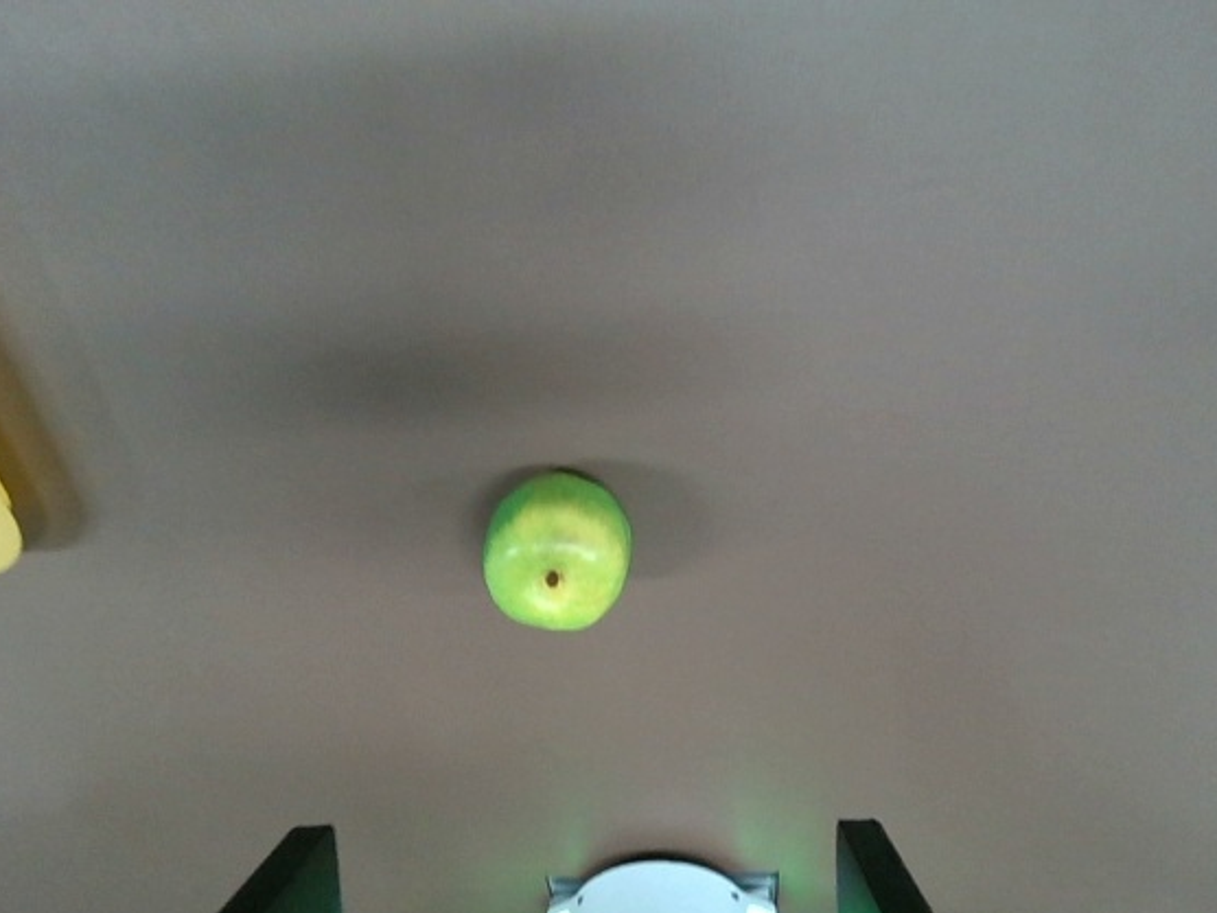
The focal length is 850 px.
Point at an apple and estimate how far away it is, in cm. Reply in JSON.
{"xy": [559, 530], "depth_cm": 42.2}
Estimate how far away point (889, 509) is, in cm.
47.9
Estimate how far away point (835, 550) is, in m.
0.496
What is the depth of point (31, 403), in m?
0.452
